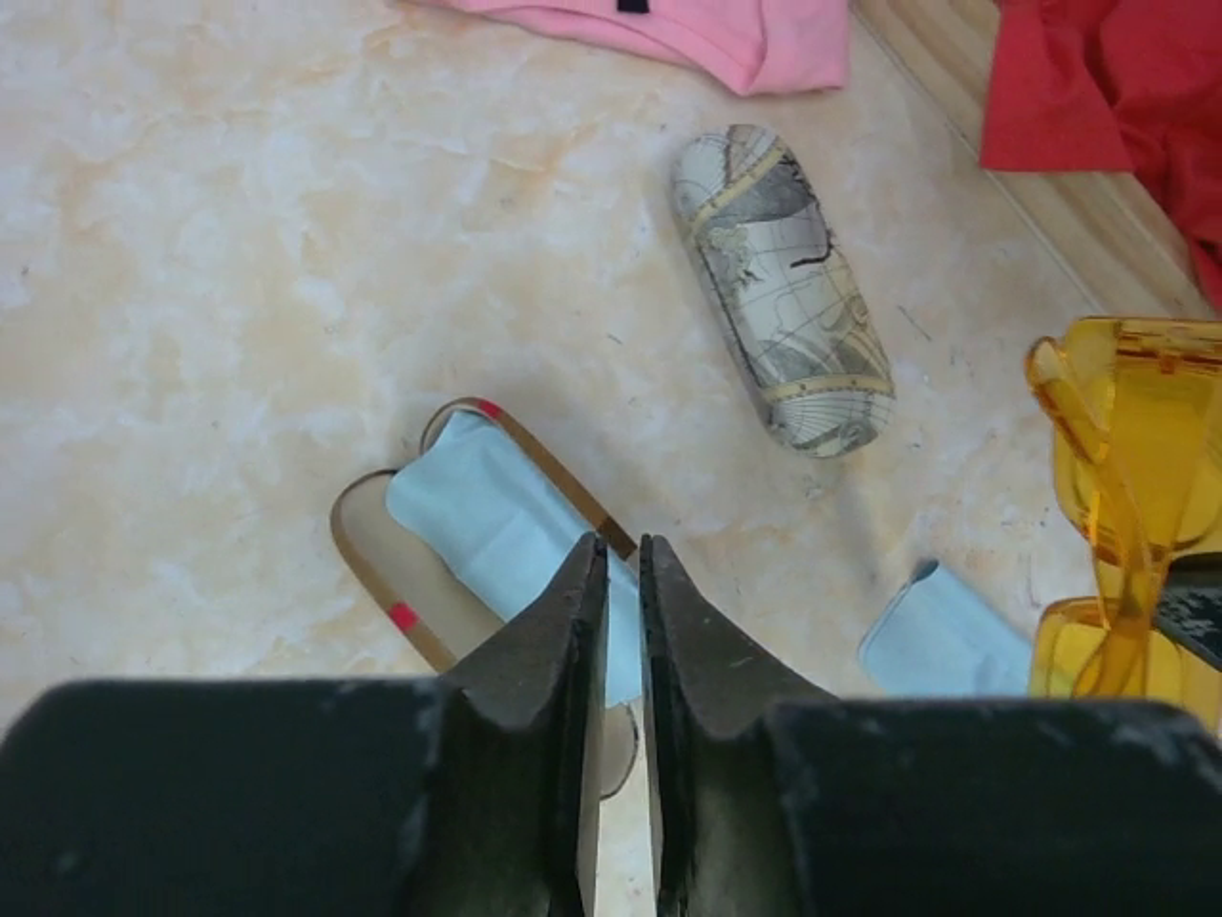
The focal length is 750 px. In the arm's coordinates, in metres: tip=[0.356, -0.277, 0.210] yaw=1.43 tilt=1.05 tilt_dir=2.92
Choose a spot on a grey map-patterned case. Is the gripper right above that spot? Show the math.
Grey map-patterned case: pixel (778, 281)
Where the gripper would land: (571, 573)
Gap right in the picture ≈ 0.085 m
Gap up in the picture ≈ 0.124 m
Picture right, in the arm's axes = (cos(yaw), sin(yaw)) = (cos(1.43), sin(1.43)) = (0.140, 0.990)
Picture up, in the arm's axes = (-sin(yaw), cos(yaw)) = (-0.990, 0.140)
Move = gap right × picture right + gap up × picture up = 0.085 × (0.140, 0.990) + 0.124 × (-0.990, 0.140) = (-0.111, 0.102) m
New position = tip + move = (0.356, -0.277) + (-0.111, 0.102) = (0.245, -0.175) m
Distance to move = √((-0.111)² + 0.102²) = 0.151 m
Lined up (within 0.02 m)? 0.151 ≥ 0.02, so no
